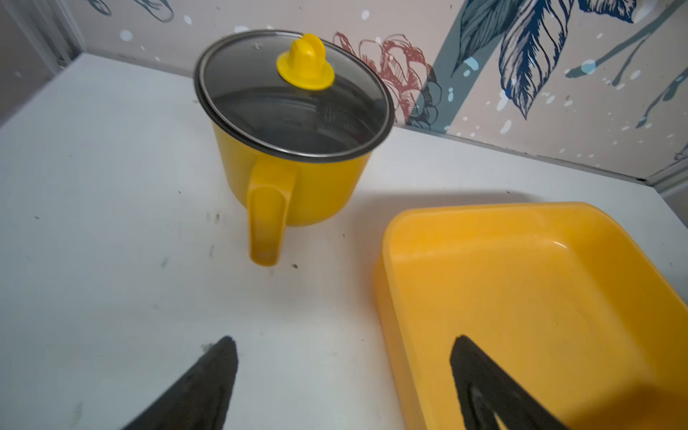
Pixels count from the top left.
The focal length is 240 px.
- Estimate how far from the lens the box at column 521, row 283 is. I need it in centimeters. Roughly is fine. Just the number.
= 31
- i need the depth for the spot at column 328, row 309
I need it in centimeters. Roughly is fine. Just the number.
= 24
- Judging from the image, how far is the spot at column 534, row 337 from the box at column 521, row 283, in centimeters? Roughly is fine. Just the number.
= 6
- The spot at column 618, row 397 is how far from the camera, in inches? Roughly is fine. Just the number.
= 10
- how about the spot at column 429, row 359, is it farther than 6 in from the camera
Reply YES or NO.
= YES
